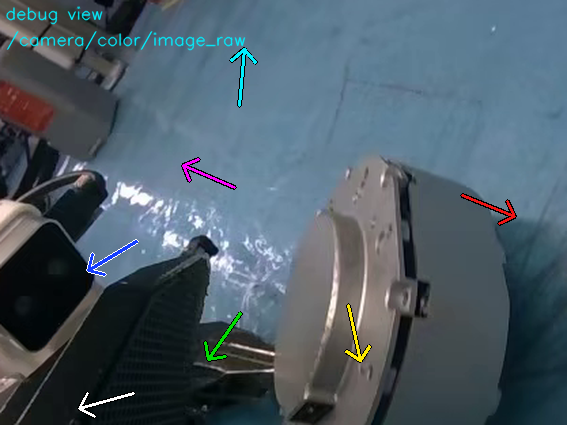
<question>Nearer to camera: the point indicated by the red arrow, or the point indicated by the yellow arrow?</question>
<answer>The point indicated by the yellow arrow</answer>
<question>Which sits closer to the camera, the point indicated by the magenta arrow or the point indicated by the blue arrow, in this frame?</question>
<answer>The point indicated by the blue arrow</answer>
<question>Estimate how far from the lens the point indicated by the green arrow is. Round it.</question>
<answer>About 8 inches</answer>
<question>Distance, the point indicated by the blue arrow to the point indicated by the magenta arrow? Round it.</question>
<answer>About 10 inches</answer>
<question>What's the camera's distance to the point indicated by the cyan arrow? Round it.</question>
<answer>About 19 inches</answer>
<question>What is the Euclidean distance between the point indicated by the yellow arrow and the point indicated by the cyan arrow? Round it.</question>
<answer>About 16 inches</answer>
